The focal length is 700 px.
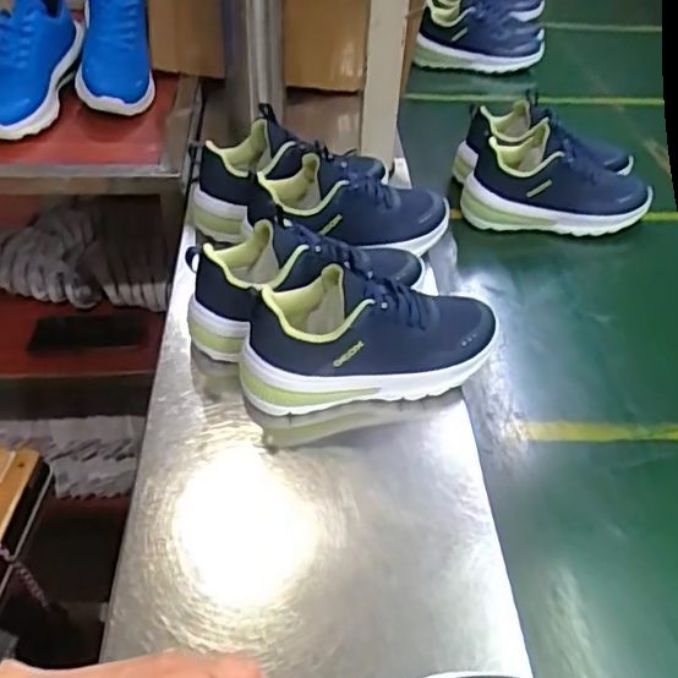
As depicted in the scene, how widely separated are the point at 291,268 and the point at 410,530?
23.0cm

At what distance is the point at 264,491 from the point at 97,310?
0.67m

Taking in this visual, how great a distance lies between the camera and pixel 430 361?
579 mm

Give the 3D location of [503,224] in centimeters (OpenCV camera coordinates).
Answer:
(20.2, -14.0, 85.6)

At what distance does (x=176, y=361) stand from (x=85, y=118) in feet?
1.54

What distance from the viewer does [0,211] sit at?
1107 millimetres

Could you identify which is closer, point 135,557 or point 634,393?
point 135,557

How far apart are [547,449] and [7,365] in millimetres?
775

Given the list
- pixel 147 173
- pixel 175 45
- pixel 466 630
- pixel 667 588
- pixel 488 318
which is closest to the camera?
pixel 466 630

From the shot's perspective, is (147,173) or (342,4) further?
(342,4)

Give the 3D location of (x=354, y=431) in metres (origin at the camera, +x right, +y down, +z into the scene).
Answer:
(0.013, 0.080, 0.606)

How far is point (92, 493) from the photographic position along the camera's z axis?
1209mm

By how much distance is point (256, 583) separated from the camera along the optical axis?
47.4 cm

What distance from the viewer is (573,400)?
2.125 feet

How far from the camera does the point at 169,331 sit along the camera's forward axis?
640 mm

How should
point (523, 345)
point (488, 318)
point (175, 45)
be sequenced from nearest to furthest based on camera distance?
point (488, 318)
point (523, 345)
point (175, 45)

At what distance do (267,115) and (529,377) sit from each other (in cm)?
38.1

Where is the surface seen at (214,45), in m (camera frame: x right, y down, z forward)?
(-0.201, -0.474, 1.131)

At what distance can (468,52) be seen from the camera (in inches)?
47.18

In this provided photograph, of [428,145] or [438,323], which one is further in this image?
[428,145]

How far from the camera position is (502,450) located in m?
0.61

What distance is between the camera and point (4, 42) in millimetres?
913

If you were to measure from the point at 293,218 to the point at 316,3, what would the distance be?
53.8 cm
